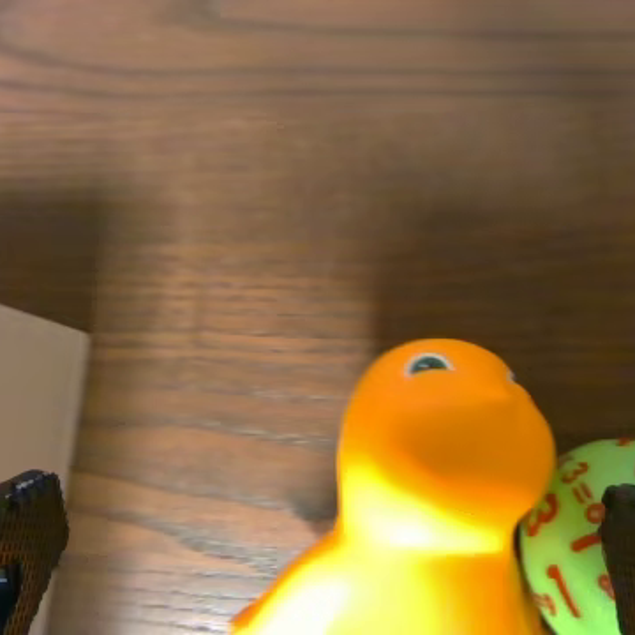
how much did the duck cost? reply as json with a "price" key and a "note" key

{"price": null, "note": "can't tell the price from a photo"}

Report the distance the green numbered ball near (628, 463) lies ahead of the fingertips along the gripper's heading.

5.2cm.

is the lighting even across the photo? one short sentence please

no, there are bright highlights in some spots and dark shadows in others.

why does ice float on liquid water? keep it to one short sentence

ice is less dense than liquid water because its molecules spread out as it freezes.

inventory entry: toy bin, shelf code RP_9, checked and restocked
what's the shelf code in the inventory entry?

it's RP_9

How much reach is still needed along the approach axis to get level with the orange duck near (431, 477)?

4.6cm.

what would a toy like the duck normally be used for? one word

play

